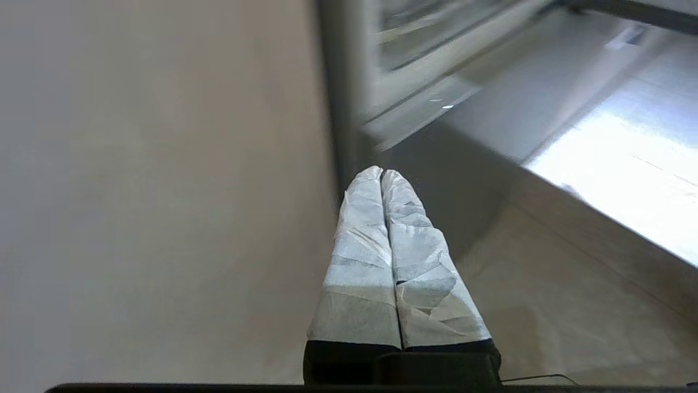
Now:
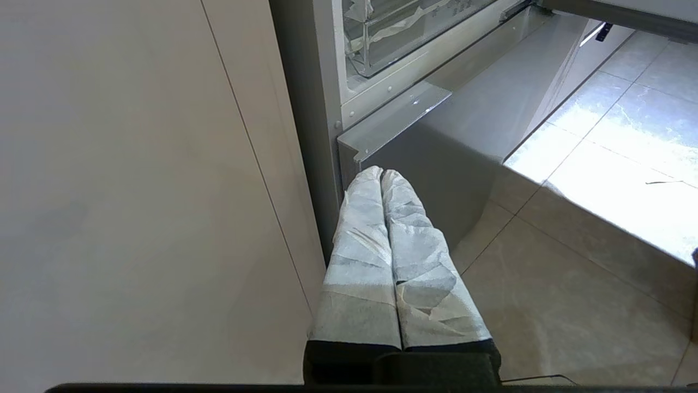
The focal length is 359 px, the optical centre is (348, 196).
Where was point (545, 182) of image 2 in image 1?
[566, 186]
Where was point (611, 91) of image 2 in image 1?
[637, 96]
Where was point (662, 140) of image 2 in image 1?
[691, 149]
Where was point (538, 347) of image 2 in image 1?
[550, 350]
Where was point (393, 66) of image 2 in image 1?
[419, 60]
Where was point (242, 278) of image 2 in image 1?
[263, 259]
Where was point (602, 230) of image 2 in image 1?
[622, 237]
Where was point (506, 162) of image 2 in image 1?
[525, 164]
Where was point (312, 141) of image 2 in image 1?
[337, 130]
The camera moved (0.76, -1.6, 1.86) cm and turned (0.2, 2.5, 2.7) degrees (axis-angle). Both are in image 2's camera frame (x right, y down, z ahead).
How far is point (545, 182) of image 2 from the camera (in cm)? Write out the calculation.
Match in image 1: (566, 186)
Lens distortion: small
Without the rotation = (566, 186) rotated by (-0.2, -2.5, -2.7) degrees = (544, 178)
Parallax in y = 178 - 182 = -4 px, too small to triangulate
Depth by eye ≈ 141.2 cm
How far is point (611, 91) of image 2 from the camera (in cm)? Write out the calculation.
Match in image 1: (637, 96)
Lens distortion: small
Without the rotation = (637, 96) rotated by (-0.2, -2.5, -2.7) degrees = (607, 88)
Parallax in x = 607 - 611 = -4 px, too small to triangulate
Depth by eye ≈ 175.1 cm
